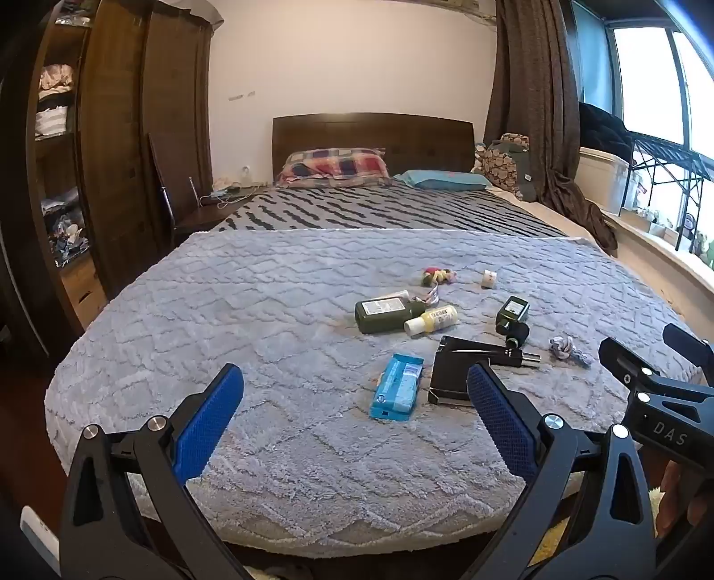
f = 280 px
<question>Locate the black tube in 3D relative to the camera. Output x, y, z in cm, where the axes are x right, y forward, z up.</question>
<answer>(18.0, 32.0, -8.4)</answer>
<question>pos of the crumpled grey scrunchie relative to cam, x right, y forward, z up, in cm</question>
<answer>(30.1, 29.9, -8.6)</answer>
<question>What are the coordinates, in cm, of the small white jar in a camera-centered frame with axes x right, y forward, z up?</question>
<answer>(25.2, 48.3, 1.8)</answer>
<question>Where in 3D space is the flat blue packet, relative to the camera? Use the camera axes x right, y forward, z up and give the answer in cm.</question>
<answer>(4.2, 28.2, -10.6)</answer>
